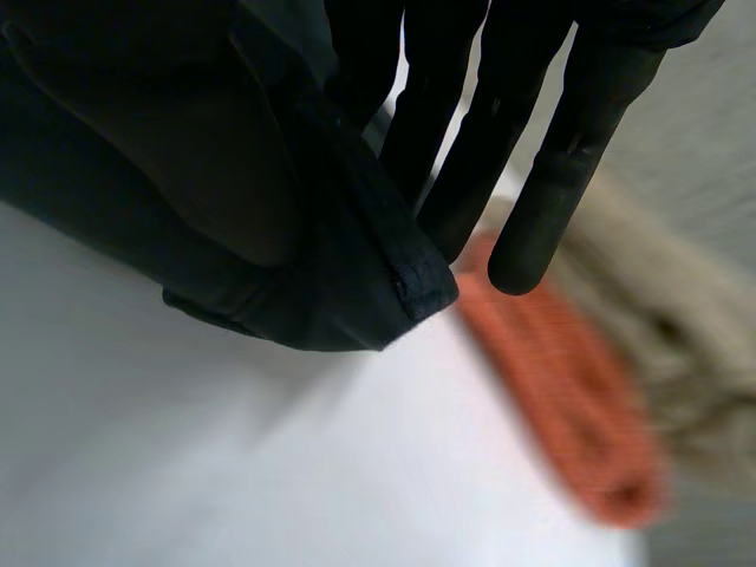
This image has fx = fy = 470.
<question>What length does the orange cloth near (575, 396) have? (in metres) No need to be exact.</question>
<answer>Roughly 0.20 metres.</answer>
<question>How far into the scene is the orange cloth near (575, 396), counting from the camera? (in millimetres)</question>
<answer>Roughly 266 millimetres.</answer>
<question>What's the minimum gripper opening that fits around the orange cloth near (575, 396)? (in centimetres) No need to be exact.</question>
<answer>Roughly 6 centimetres.</answer>
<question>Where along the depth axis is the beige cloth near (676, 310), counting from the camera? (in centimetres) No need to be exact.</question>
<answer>Roughly 23 centimetres.</answer>
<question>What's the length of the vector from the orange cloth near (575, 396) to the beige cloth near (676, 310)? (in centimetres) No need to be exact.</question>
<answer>Roughly 7 centimetres.</answer>
